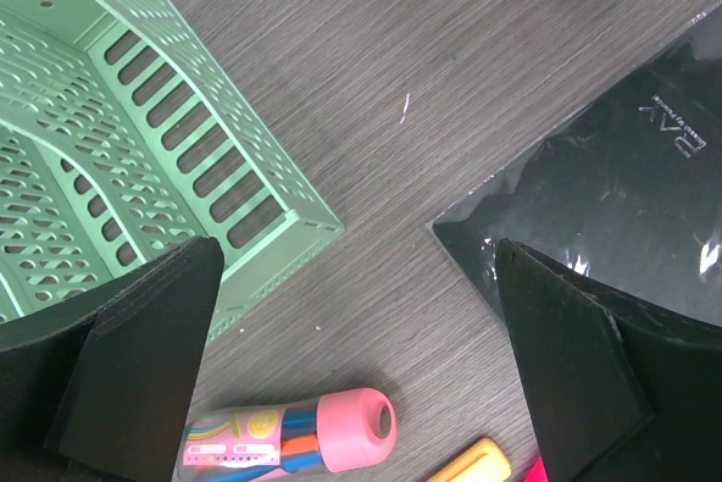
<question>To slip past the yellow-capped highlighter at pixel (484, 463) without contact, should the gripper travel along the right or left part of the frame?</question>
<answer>left</answer>
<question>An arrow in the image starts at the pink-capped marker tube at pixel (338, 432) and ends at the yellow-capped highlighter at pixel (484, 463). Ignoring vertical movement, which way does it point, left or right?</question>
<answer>right</answer>
